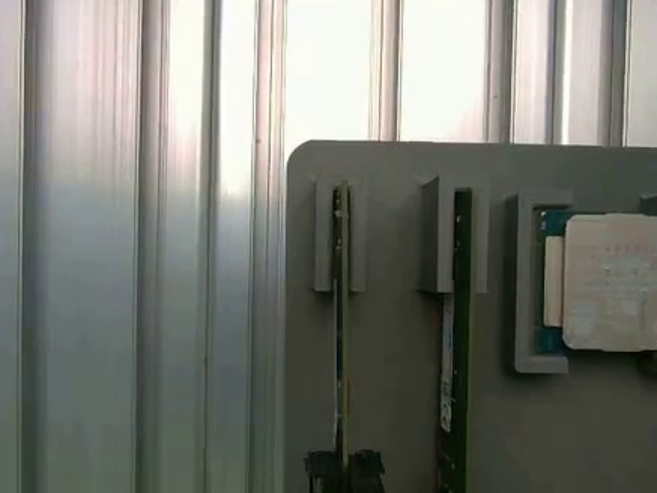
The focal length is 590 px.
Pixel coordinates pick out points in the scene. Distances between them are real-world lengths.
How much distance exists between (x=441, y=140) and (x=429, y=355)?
0.244 feet

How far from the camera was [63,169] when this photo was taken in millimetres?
203

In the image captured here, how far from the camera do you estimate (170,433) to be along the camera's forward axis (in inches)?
7.89

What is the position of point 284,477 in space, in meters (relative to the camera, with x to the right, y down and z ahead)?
(-0.015, 0.077, 0.192)

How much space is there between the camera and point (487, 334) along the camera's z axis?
0.640ft

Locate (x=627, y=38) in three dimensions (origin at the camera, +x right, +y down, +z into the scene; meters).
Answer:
(0.104, -0.072, 0.214)

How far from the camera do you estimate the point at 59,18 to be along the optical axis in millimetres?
205

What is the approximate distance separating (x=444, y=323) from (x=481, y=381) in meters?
0.025

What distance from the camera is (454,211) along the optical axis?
0.179 m

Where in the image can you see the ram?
(342, 340)

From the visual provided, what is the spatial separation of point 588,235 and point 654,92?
0.066m

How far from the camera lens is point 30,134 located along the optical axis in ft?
0.668

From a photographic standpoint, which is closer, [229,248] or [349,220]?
[349,220]

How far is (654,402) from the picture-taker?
0.650 feet

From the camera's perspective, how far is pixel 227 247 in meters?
0.205

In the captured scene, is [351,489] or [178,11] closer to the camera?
[351,489]

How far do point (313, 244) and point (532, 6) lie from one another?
115mm

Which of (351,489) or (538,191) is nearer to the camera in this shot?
(351,489)

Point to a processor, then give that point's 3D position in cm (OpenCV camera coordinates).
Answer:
[623, 280], at (9.2, 1.1, 18.7)
